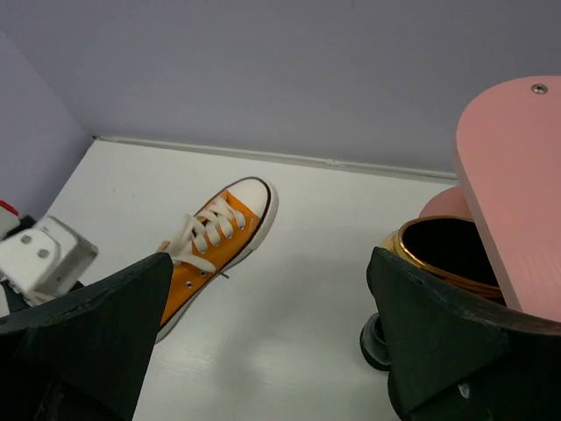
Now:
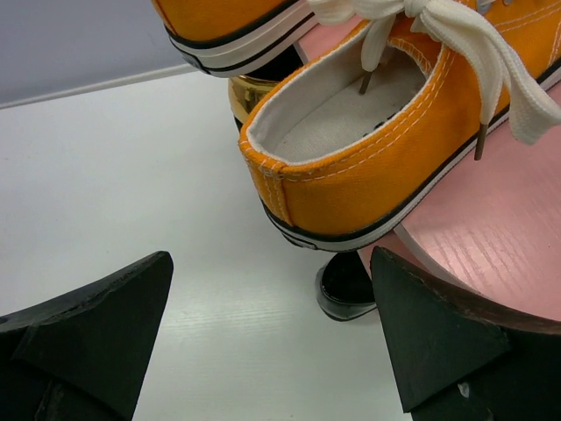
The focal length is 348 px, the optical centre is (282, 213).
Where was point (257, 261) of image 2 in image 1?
[322, 381]
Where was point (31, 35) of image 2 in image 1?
[179, 100]
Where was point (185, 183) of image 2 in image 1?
[269, 273]
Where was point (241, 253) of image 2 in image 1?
[308, 367]
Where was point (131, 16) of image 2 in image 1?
[270, 109]
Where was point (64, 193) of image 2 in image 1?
[153, 241]
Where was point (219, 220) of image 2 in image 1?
[294, 323]
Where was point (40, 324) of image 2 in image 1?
on the gripper
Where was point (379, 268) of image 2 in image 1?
on the gripper
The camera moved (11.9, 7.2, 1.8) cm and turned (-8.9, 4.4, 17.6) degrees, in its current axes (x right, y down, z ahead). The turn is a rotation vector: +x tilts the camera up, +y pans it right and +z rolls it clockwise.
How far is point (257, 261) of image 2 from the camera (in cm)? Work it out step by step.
Match in image 1: (322, 381)
Lens distortion: small
Without the rotation = (322, 381) rotated by (8.9, -4.4, -17.6) degrees = (332, 304)
Shift in x = 332 - 257 = 75 px
Pixels from centre = 332 - 282 = 50 px
Depth = (focal length · move right - pixels from centre · move ahead) / shift = (348 · 11.9 - 50 · 1.8) / 75 = (4141.2 - 90) / 75 = 4051.2 / 75 = 54.0 cm
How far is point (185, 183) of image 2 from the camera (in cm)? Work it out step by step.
Match in image 1: (269, 273)
Lens distortion: small
Without the rotation = (269, 273) rotated by (8.9, -4.4, -17.6) degrees = (253, 224)
Shift in x = 253 - 185 = 68 px
Pixels from centre = 253 - 282 = -29 px
Depth = (focal length · move right - pixels from centre · move ahead) / shift = (348 · 11.9 - (-29) · 1.8) / 68 = (4141.2 - (-52.2)) / 68 = 4193.4 / 68 = 61.7 cm
